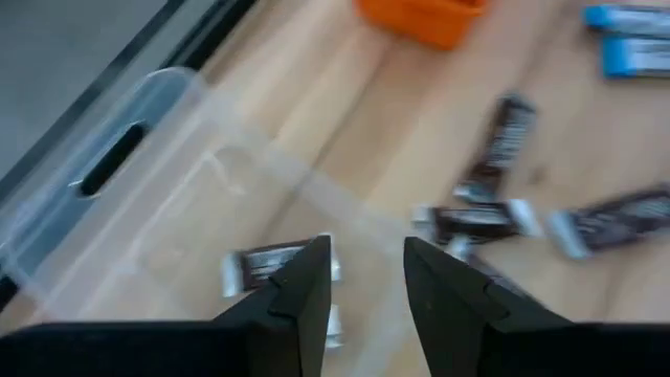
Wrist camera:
Q1. Estimate the real-world distance between point [106, 137] and point [179, 143]. Give it in cm.
A1. 6.1 centimeters

Q2. Find the depth of point [259, 117]. Give it in cm.
A2. 27.6 centimeters

Q3. Is point [106, 137] or point [370, 298] the nearer one?
A3. Point [370, 298]

Q4. What depth does the camera see point [503, 103] at? Give it in cm.
A4. 24.1 centimeters

Q5. By how much does the camera's distance to point [237, 54] exceed its distance to point [590, 87]? Give it in cm.
A5. 4.6 centimeters

